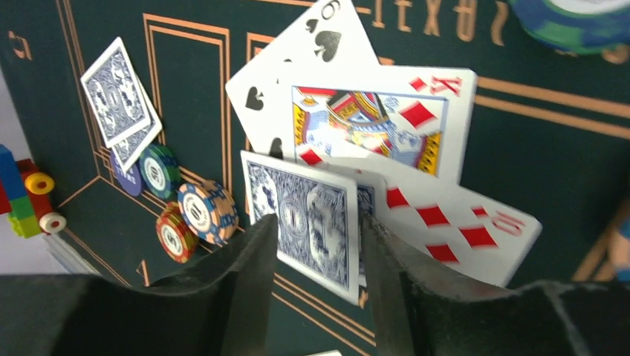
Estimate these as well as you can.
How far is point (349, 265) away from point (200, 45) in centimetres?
roughly 14.8 centimetres
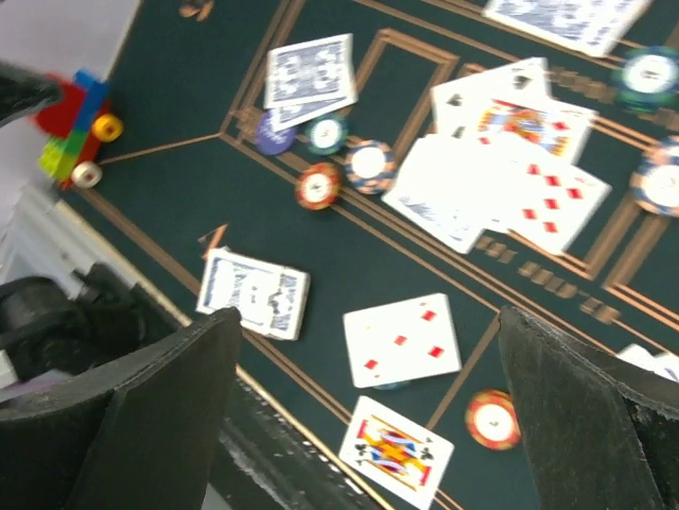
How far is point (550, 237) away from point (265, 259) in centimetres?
roughly 26.5 centimetres
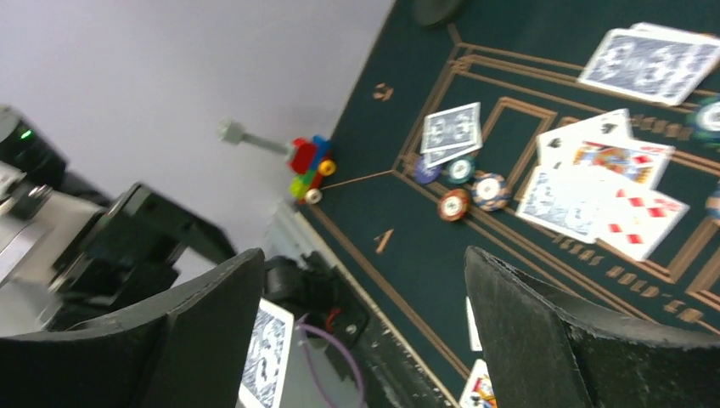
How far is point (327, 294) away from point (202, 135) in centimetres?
roughly 38.0 centimetres
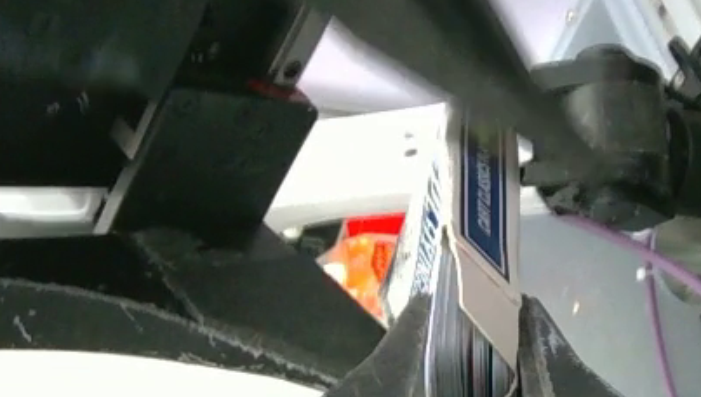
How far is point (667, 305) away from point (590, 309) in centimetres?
roughly 9.9 centimetres
